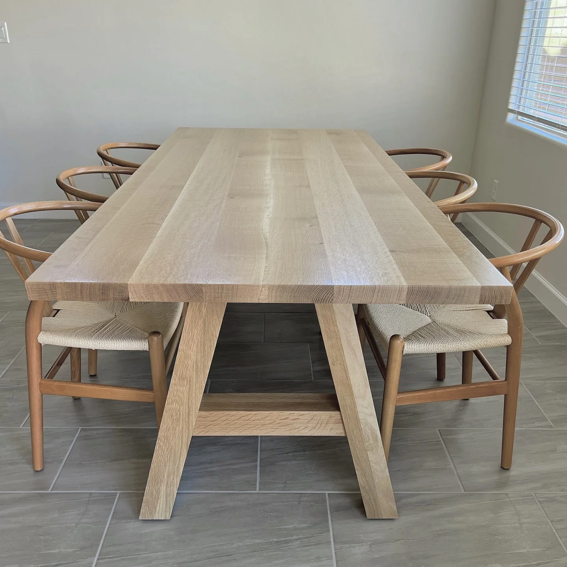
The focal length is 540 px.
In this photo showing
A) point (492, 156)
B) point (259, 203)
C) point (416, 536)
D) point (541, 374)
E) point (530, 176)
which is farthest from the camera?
point (492, 156)

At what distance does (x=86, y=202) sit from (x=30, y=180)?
2.30m

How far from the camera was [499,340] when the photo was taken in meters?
1.51

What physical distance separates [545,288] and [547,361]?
1.99 ft

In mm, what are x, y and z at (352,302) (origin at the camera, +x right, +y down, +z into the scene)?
(142, 40, 1110)

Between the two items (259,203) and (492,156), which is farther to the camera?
(492,156)

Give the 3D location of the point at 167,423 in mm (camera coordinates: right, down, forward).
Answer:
(-294, 354, 1369)

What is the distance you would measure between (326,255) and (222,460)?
768 mm

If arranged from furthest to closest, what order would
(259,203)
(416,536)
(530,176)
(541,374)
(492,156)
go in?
(492,156) > (530,176) > (541,374) > (259,203) > (416,536)

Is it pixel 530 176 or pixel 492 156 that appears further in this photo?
pixel 492 156

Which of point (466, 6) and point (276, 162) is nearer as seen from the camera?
point (276, 162)

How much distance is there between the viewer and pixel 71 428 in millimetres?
1785

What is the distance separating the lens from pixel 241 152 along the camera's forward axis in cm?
238

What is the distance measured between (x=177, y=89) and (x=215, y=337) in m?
2.72

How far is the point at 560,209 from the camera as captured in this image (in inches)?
102

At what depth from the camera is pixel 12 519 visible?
1429 millimetres

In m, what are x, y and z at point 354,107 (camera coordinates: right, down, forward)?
(0.48, -1.19, 3.65)

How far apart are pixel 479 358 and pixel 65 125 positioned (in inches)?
123

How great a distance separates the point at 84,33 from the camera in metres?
3.46

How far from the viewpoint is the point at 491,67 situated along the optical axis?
3459 mm

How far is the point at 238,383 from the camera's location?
204cm

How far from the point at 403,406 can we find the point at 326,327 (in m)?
0.78

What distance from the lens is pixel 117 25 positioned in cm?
344
